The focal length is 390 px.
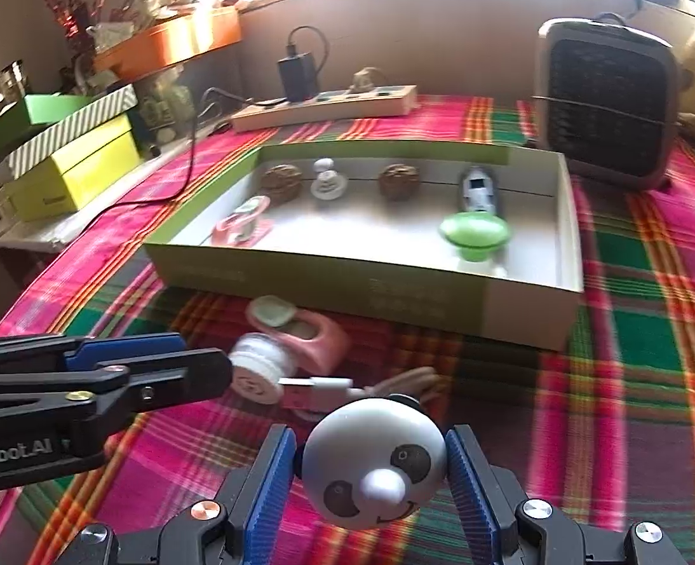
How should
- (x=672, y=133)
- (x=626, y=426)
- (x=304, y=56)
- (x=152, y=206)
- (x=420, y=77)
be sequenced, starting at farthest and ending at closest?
(x=420, y=77)
(x=304, y=56)
(x=152, y=206)
(x=672, y=133)
(x=626, y=426)

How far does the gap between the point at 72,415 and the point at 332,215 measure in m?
0.217

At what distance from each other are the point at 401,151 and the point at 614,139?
16.5 cm

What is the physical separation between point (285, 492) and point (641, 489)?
0.410ft

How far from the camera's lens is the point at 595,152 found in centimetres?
24.6

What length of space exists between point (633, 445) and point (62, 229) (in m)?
0.598

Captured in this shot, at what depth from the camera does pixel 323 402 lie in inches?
5.54

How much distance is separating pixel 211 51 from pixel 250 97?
0.151 meters

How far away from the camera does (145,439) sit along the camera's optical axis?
153 millimetres

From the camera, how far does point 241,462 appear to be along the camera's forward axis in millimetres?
138

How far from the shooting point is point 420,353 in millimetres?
164

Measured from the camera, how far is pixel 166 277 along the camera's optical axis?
9.16 inches

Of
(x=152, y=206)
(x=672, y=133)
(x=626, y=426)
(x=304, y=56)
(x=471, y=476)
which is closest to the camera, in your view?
(x=471, y=476)

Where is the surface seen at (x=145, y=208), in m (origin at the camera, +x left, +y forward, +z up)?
(0.212, 0.370, 0.083)

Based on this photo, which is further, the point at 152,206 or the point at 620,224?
the point at 152,206

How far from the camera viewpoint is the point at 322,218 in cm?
26.6

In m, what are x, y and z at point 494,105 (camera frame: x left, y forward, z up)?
(-0.189, 0.456, 0.241)

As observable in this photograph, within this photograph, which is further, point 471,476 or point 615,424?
point 615,424

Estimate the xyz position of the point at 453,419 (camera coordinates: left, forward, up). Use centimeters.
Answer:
(-4.0, 13.7, -5.1)

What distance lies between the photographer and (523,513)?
2.58 inches

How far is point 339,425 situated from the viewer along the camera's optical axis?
0.105m

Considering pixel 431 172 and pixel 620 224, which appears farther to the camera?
pixel 431 172

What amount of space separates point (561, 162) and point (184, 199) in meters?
0.325
